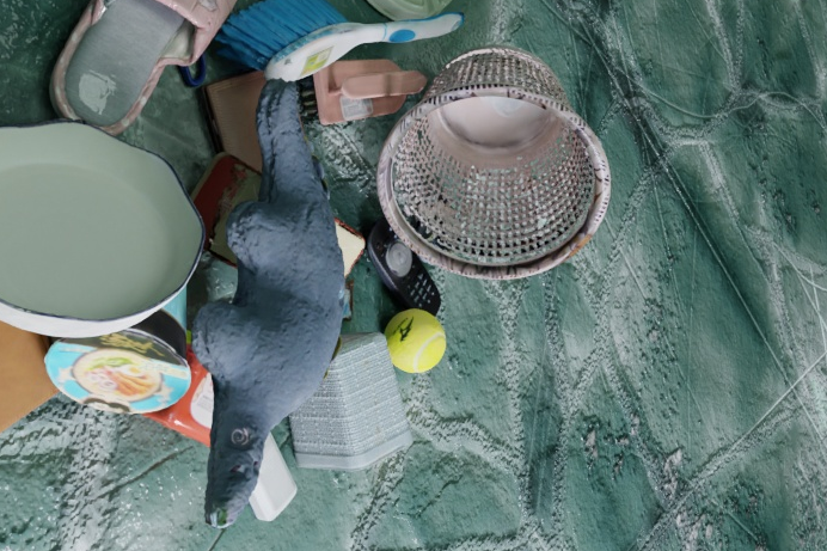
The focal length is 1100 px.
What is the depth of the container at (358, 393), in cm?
105.3
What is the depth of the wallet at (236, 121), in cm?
105.1
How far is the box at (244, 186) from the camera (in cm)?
100.6
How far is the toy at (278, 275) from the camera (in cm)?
88.9
